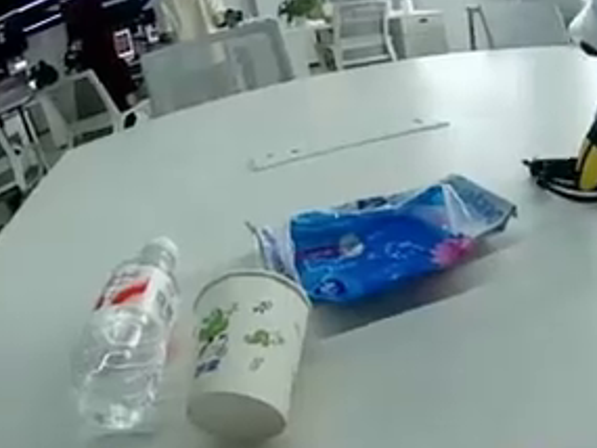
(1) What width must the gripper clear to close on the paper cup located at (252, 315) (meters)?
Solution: Around 0.050 m, I'd say.
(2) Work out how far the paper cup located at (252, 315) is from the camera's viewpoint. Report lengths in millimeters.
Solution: The paper cup located at (252, 315) sits about 213 mm away.
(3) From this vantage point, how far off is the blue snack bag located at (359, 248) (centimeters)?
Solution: 29.0 cm from the camera.
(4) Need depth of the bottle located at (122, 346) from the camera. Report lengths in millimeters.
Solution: Approximately 238 mm.
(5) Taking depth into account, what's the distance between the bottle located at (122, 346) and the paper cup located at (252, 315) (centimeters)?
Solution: It comes to 8.8 cm.
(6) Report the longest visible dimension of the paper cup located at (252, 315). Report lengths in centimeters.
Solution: Around 8.6 cm long.
